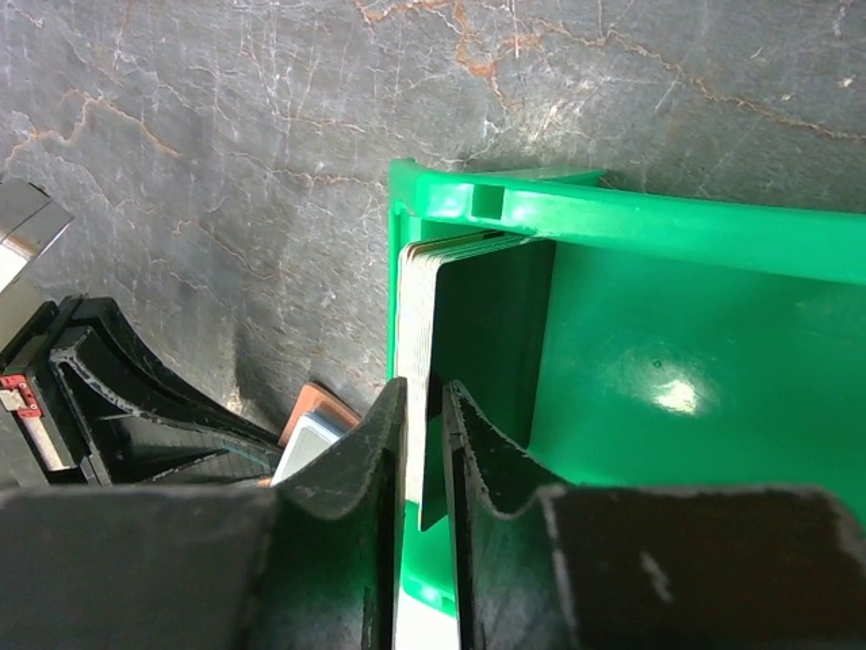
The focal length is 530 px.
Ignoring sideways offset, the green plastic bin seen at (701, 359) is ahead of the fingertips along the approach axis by 1.8 cm.
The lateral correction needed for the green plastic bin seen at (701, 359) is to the right.
